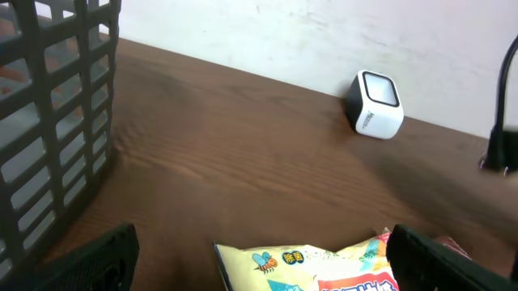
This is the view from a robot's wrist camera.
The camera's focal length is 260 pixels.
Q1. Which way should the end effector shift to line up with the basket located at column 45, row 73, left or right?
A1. left

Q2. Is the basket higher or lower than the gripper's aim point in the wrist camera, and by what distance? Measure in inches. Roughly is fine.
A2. up: 2

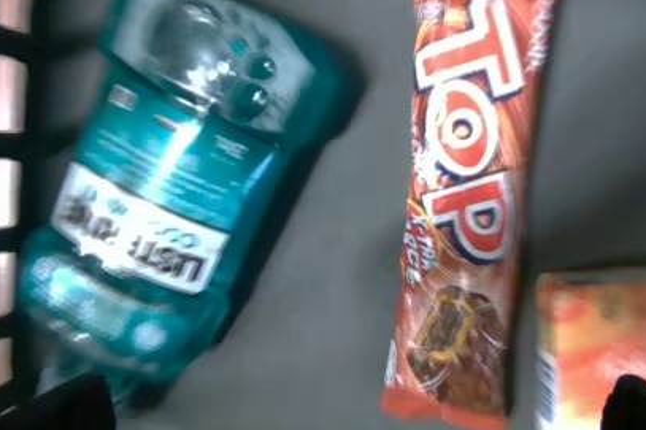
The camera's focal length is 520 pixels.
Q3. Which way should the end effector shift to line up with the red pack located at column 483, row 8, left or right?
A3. right

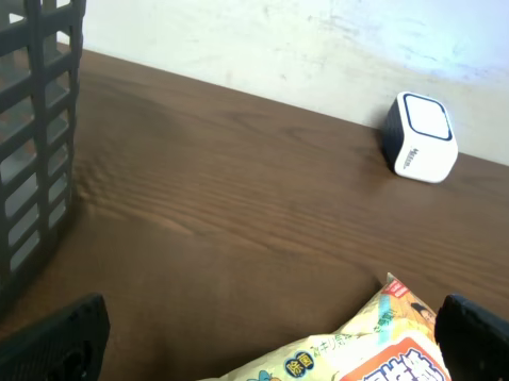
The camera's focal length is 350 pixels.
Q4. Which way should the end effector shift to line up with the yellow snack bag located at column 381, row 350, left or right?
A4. right

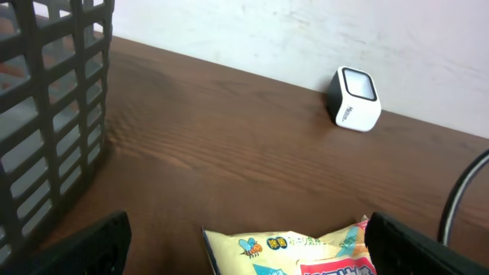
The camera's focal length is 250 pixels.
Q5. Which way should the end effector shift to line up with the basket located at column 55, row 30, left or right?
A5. left

